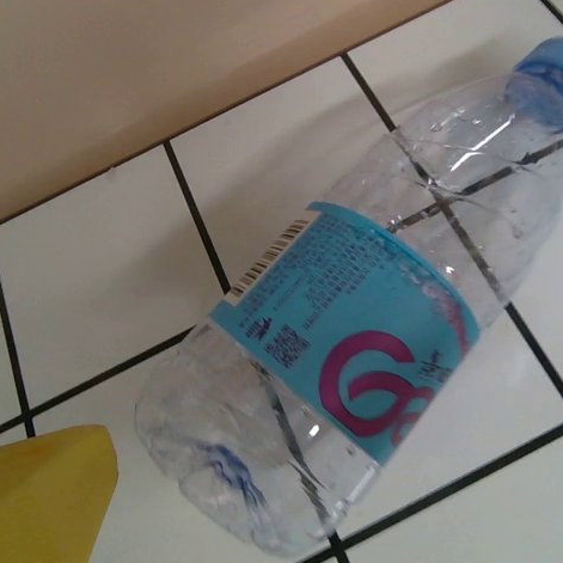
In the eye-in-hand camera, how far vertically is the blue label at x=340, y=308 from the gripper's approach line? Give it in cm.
1.2 cm up.
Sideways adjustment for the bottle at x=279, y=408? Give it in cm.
1.6 cm left.
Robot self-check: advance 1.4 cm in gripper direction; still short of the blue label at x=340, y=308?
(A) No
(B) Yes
B
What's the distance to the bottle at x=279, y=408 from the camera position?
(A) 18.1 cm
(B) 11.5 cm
B
